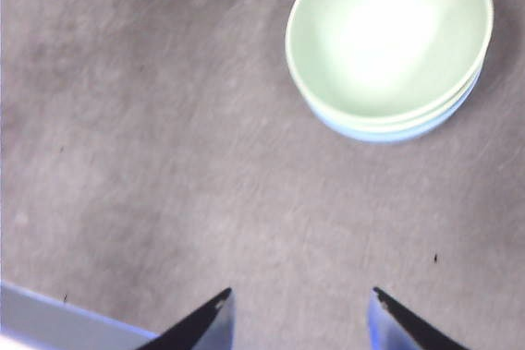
Operator: In 3D, how far are the fingertips from the stacked bowls at [388, 63]?
Robot: Around 29.1 cm
